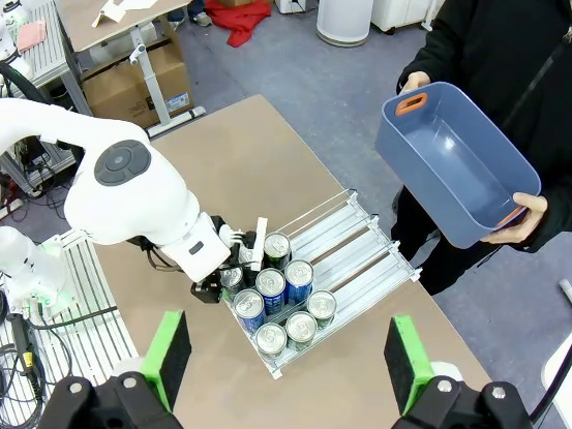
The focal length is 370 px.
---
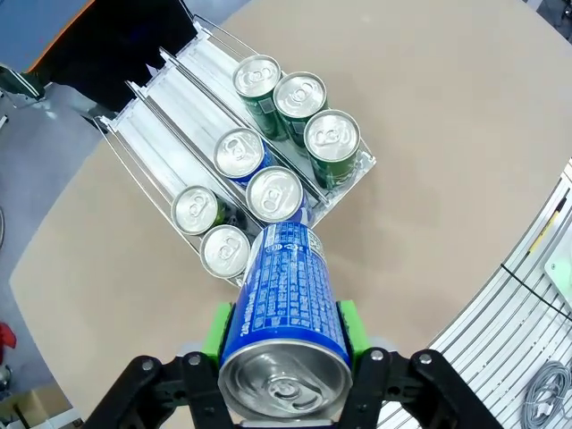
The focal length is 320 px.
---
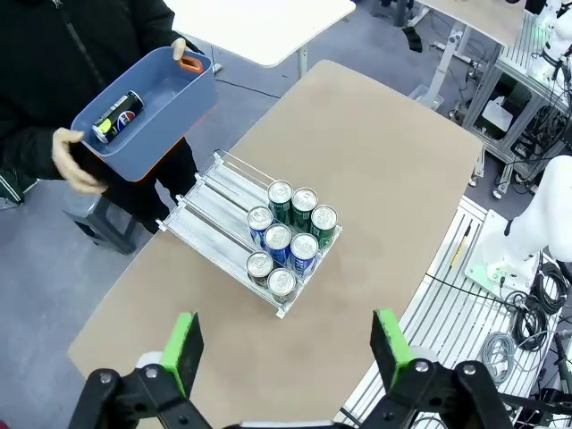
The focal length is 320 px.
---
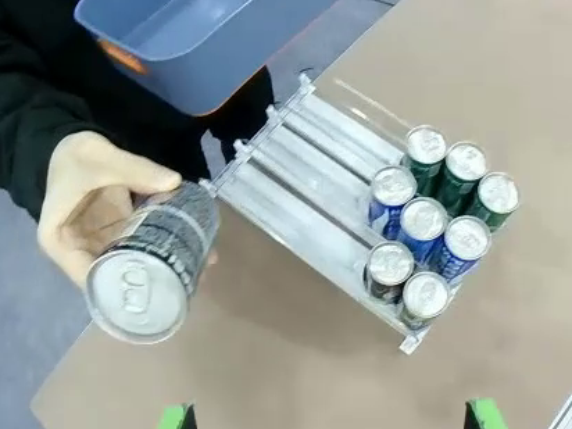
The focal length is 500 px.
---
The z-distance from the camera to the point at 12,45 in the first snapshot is 1231 mm.
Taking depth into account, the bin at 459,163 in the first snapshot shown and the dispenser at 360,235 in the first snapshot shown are 277 mm apart.
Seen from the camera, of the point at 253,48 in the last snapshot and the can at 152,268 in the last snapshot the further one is the point at 253,48 in the last snapshot.
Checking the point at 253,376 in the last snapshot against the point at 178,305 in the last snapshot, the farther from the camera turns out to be the point at 253,376 in the last snapshot.
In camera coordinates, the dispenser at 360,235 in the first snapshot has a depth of 824 mm.
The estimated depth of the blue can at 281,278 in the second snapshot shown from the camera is 144 mm.
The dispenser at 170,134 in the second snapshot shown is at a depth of 470 mm.
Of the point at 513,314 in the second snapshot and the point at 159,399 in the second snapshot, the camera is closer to the point at 159,399 in the second snapshot.
